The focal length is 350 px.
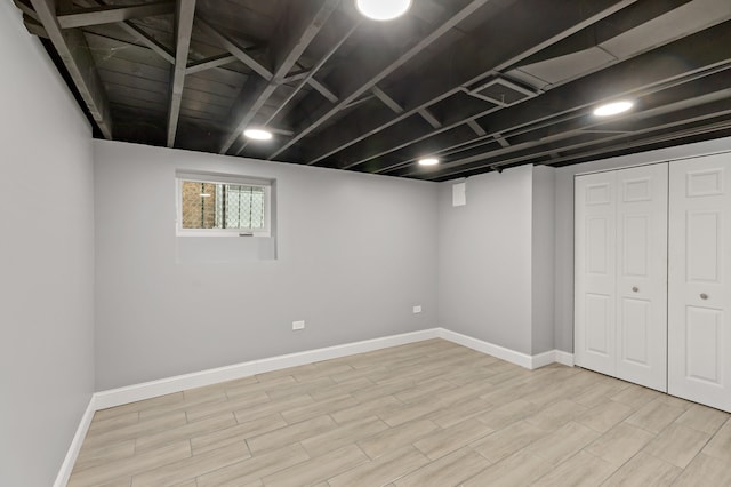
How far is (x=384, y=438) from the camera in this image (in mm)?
2496

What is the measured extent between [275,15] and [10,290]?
158 cm

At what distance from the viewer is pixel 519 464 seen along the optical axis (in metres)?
2.21

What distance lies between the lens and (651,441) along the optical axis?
2455 mm

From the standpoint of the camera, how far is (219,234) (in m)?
3.65

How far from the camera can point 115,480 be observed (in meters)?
2.05

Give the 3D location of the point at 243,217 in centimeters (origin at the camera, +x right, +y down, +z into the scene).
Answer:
(-133, -28, 382)

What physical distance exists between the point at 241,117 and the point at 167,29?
74cm

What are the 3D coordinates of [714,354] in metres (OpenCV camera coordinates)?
(2.94, 0.94, 2.95)

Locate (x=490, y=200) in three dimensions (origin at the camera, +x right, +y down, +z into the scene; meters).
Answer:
(1.54, -0.53, 4.31)

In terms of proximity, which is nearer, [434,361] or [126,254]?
[126,254]

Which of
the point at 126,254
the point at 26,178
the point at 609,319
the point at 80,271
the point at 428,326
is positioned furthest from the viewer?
the point at 428,326

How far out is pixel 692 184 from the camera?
306 centimetres

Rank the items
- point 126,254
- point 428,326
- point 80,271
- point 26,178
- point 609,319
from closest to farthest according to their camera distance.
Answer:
point 26,178 → point 80,271 → point 126,254 → point 609,319 → point 428,326

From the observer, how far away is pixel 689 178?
121 inches

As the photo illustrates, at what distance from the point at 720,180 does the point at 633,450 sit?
2.31m

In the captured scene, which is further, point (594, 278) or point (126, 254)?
point (594, 278)

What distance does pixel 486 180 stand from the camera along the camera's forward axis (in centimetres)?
436

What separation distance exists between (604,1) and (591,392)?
325 centimetres

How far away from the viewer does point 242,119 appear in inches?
94.3

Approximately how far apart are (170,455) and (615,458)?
9.47 feet

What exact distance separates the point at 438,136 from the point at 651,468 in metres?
2.77
